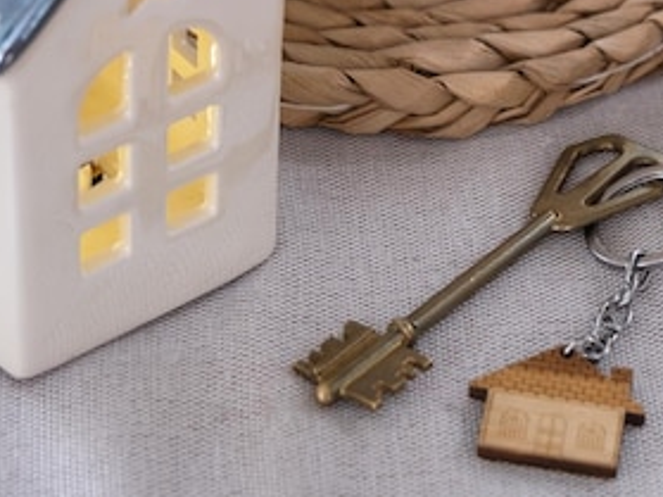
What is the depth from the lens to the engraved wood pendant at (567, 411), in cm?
66.2
